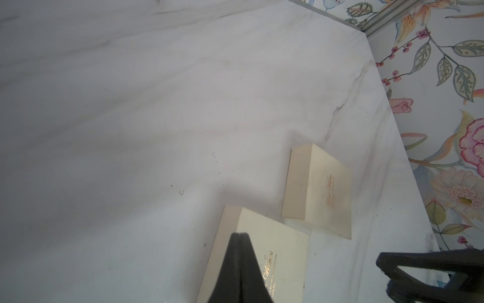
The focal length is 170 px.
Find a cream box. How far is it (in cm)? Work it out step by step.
Position in the image: (316, 204)
Edge pixels: (315, 228), (327, 153)
Size in the image = √((327 - 315)² + (228 - 153)²) = 76 px
Actual size ≈ 9.3 cm
Distance from the camera = focal length · actual size / size in the image = 170 · 9.3 / 76 = 20.8 cm
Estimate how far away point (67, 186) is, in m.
0.124
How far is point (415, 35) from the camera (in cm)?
48.5
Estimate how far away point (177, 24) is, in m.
0.199
